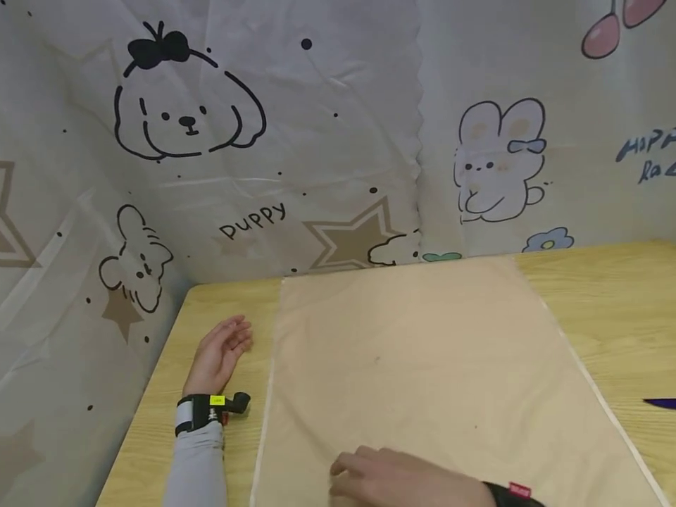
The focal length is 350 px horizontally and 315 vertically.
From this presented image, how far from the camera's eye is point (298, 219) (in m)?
0.65

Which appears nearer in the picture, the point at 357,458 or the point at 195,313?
the point at 357,458

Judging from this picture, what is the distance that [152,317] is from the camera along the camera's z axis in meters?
0.68

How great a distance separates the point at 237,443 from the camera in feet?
1.70

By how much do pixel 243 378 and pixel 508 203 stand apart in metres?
0.59

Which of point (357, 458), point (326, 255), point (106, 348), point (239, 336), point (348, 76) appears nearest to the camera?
point (357, 458)

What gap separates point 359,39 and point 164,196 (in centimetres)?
42.2

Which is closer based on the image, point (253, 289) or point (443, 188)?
point (443, 188)

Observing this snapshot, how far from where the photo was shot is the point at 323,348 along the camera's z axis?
2.045 feet

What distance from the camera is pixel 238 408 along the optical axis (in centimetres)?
51.7

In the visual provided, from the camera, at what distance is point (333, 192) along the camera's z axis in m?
0.62

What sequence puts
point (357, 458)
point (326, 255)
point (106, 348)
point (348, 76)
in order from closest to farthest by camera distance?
point (357, 458)
point (348, 76)
point (106, 348)
point (326, 255)

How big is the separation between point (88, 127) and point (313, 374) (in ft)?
2.00

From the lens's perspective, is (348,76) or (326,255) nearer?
(348,76)

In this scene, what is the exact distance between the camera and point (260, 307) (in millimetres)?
721

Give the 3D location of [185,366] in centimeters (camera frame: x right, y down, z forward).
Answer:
(-28.4, 23.4, 63.4)

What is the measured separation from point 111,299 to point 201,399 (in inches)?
9.81

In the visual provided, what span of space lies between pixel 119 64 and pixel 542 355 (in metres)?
0.77

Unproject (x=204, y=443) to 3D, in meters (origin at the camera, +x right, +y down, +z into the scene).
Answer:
(-0.184, 0.291, 0.470)

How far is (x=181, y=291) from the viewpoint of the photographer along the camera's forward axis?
782mm

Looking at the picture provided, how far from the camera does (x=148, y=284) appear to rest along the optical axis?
2.269 ft

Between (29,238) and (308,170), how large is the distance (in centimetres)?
41.0

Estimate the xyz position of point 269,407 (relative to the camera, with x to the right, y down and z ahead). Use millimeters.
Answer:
(-110, 272, 551)
